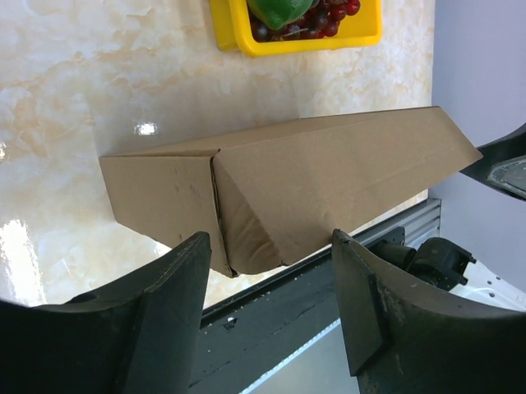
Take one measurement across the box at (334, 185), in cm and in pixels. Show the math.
Actual size ≈ 32.4 cm
Edge pixels: (125, 225), (479, 158)
Size in the image = √((479 - 125)² + (225 - 158)²) = 360 px
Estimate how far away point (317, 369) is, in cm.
53.2
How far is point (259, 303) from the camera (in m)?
0.428
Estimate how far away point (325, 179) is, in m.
0.172
